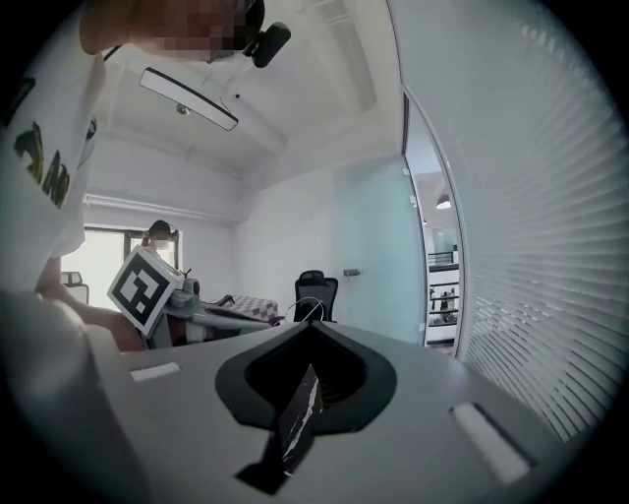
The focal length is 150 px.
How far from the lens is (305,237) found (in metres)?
2.06

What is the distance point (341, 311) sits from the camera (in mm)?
1780

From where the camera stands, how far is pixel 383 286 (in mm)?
1570

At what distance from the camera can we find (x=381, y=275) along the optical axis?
1582mm

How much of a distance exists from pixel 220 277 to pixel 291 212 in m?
1.89

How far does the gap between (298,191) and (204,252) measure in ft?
6.65

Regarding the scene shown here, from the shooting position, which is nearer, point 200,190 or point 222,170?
point 200,190

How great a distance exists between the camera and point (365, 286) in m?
1.66

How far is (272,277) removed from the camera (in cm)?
233.3

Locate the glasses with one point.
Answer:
(310, 307)

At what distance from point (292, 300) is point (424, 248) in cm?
185.3

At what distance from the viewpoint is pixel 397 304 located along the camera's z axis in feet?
4.91

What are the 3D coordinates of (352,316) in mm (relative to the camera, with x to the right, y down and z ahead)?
(483, 831, 1717)

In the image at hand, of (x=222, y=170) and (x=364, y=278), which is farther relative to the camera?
(x=222, y=170)

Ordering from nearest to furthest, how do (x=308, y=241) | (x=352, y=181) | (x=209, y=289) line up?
(x=352, y=181) → (x=308, y=241) → (x=209, y=289)

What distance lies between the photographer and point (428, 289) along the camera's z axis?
1350mm

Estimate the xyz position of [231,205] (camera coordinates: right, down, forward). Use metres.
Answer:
(-1.709, -0.921, 2.807)

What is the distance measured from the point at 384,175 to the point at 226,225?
9.703ft
